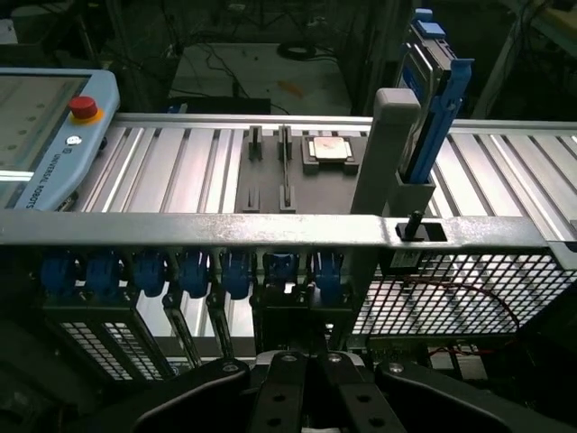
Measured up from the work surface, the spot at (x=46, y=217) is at 17.3 cm.
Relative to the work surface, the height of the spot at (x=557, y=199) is 0.0 cm.
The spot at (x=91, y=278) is 14.2 cm above the work surface.
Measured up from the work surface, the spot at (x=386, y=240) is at 17.2 cm.
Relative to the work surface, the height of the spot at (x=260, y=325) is 11.5 cm.
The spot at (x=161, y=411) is 18.9 cm above the work surface.
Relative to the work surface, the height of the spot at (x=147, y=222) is 17.2 cm.
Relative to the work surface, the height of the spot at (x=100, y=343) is 9.2 cm.
